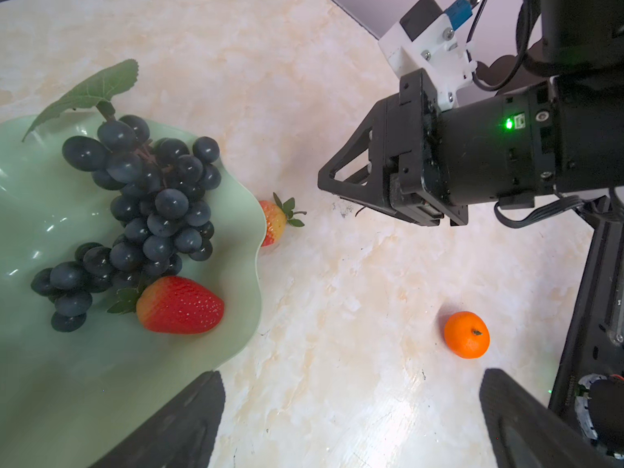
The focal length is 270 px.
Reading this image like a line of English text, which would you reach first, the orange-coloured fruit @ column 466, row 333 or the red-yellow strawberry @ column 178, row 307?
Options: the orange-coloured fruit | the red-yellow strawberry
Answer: the red-yellow strawberry
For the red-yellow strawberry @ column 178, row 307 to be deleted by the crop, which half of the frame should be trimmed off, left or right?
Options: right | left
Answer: left
